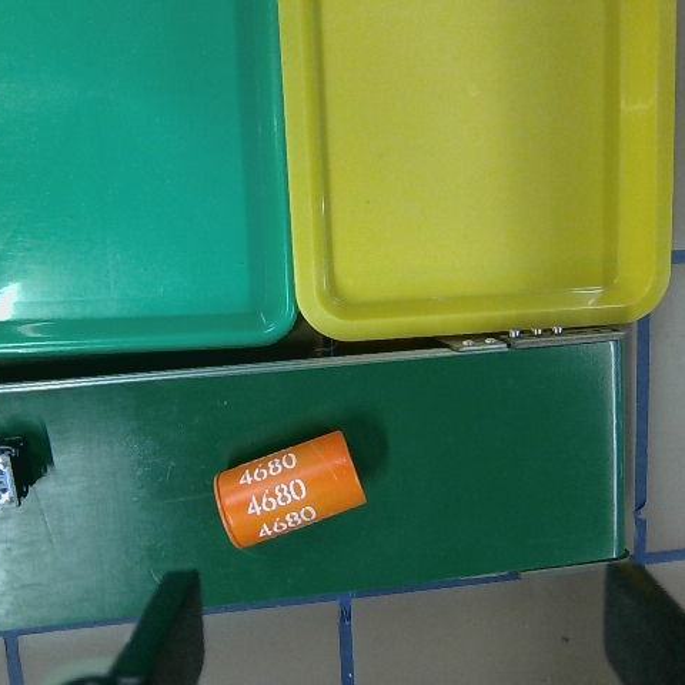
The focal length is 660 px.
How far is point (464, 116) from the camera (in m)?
0.459
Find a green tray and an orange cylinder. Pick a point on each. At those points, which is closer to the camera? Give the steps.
Green tray: pixel (87, 157), depth ~ 43.6 cm
Orange cylinder: pixel (297, 485), depth ~ 38.5 cm
Comparison: 38.5 < 43.6
Answer: orange cylinder
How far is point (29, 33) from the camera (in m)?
0.421
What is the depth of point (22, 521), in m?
0.399
